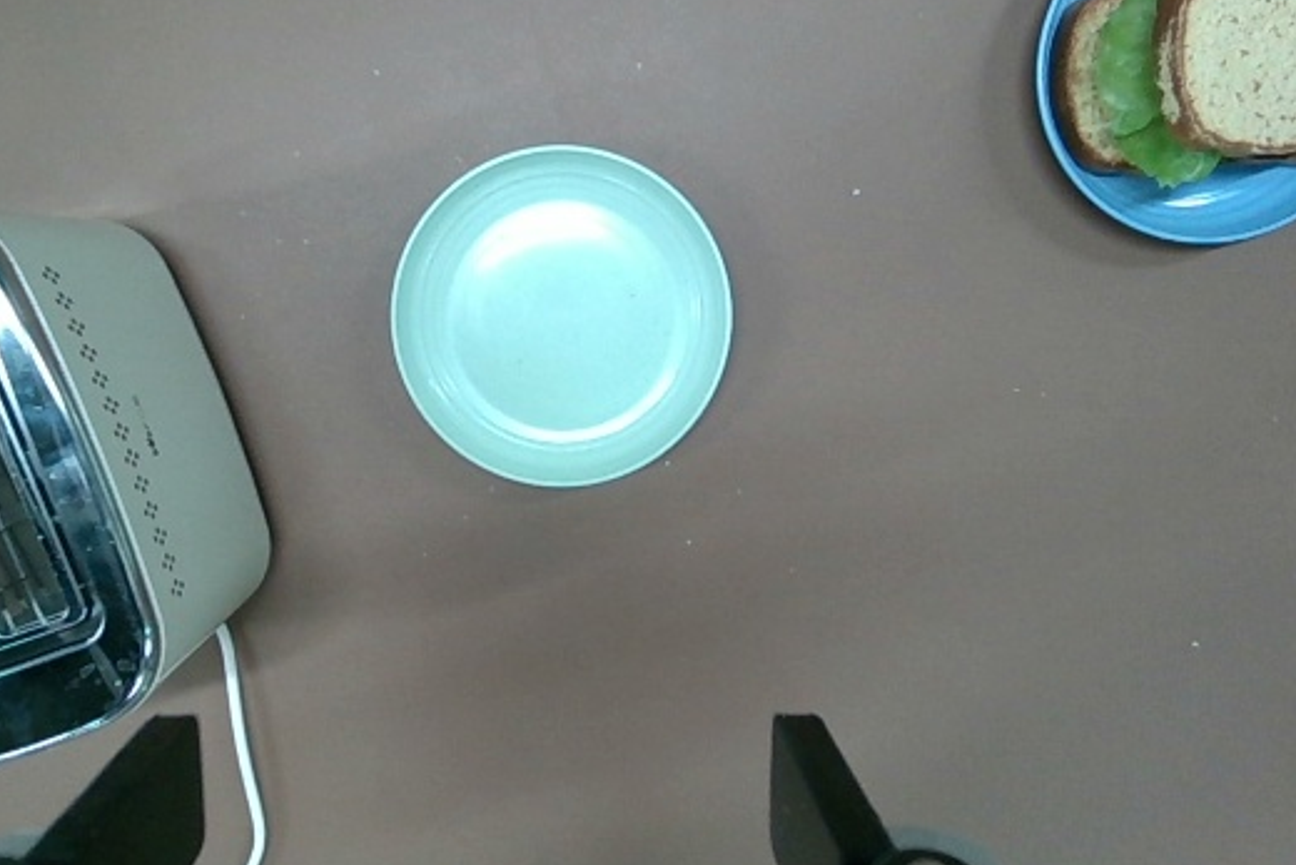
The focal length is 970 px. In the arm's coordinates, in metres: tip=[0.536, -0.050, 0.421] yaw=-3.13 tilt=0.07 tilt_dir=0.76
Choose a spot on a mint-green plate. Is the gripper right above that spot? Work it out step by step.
Mint-green plate: at (562, 295)
Going straight down, the gripper lands at: (571, 377)
Error right in the image ≈ -0.005 m
Error up in the image ≈ 0.049 m
Image right, in the arm's axes = (cos(yaw), sin(yaw)) = (cos(-3.13), sin(-3.13)) = (-1.000, -0.012)
Image up, in the arm's axes = (-sin(yaw), cos(yaw)) = (0.012, -1.000)
Move = error right * image right + error up * image up = -0.005 * (-1.000, -0.012) + 0.049 * (0.012, -1.000) = (0.006, -0.049) m
Goal = tip + move = (0.536, -0.050) + (0.006, -0.049) = (0.542, -0.099) m
Distance to move = sqrt(0.006^2 + (-0.049)^2) = 0.049 m
Lined up (within 0.02 m)? 0.049 >= 0.02, so no
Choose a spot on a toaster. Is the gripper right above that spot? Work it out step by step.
Toaster: at (3, 489)
Going straight down, the gripper lands at: (571, 377)
Error right in the image ≈ -0.255 m
Error up in the image ≈ -0.026 m
Image right, in the arm's axes = (cos(yaw), sin(yaw)) = (cos(-3.13), sin(-3.13)) = (-1.000, -0.012)
Image up, in the arm's axes = (-sin(yaw), cos(yaw)) = (0.012, -1.000)
Move = error right * image right + error up * image up = -0.255 * (-1.000, -0.012) + (-0.026) * (0.012, -1.000) = (0.255, 0.029) m
Goal = tip + move = (0.536, -0.050) + (0.255, 0.029) = (0.791, -0.021) m
Distance to move = sqrt(0.255^2 + 0.029^2) = 0.257 m
Lined up (within 0.02 m)? 0.257 >= 0.02, so no
